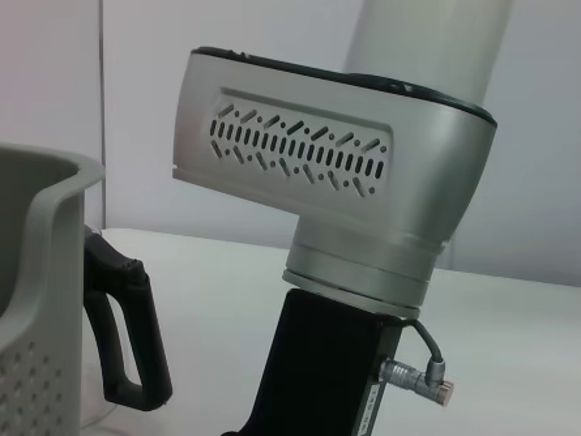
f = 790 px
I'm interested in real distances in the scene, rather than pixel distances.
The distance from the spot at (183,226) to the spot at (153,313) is forty-three centimetres.
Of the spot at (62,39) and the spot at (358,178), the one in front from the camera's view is the spot at (358,178).
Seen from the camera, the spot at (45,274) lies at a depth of twenty-seven centimetres.
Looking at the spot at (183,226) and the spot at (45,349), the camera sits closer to the spot at (45,349).
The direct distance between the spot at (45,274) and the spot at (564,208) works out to sixty-five centimetres.
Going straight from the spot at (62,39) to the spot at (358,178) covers sixty-seven centimetres.
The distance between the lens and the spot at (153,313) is forty-seven centimetres.
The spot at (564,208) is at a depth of eighty-one centimetres.
